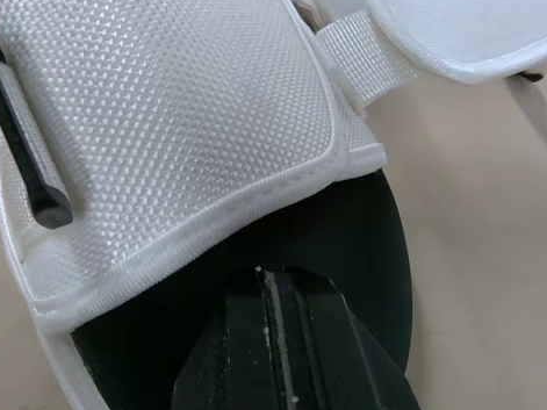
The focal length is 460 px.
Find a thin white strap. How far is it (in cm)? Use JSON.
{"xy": [373, 67], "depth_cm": 11.7}
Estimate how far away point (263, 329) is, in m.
0.07
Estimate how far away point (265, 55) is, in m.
0.09
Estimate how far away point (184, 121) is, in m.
0.08
